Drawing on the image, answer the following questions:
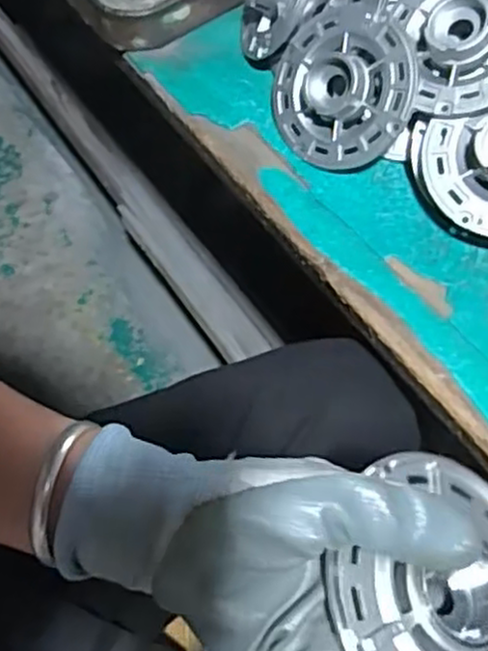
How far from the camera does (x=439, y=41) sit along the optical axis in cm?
46.4

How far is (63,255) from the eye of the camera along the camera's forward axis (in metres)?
1.315

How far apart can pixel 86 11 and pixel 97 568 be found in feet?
1.511

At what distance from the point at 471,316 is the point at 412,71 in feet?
0.540

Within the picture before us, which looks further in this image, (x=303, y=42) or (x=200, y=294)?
(x=200, y=294)

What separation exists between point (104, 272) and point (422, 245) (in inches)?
34.78

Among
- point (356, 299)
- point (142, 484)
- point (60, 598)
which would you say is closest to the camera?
point (142, 484)

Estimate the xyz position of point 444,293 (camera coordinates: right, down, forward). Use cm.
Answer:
(13.0, -2.1, 47.5)

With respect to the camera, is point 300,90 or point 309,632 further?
point 300,90

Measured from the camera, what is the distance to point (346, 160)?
1.642 feet

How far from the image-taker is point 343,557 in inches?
11.42

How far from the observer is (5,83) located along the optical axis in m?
1.502

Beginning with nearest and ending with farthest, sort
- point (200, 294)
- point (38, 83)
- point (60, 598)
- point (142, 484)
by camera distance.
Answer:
point (142, 484)
point (60, 598)
point (200, 294)
point (38, 83)

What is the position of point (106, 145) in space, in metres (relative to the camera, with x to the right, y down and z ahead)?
(-0.223, -0.292, 1.142)

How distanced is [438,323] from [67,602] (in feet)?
0.921

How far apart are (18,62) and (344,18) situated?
870mm

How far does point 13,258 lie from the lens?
4.301ft

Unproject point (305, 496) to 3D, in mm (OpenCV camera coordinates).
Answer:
(22, 62, 272)

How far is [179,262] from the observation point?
41.40 inches

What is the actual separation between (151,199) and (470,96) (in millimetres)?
696

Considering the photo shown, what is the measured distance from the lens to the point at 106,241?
1323 millimetres

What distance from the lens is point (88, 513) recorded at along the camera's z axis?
286 mm

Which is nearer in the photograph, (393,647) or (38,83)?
(393,647)
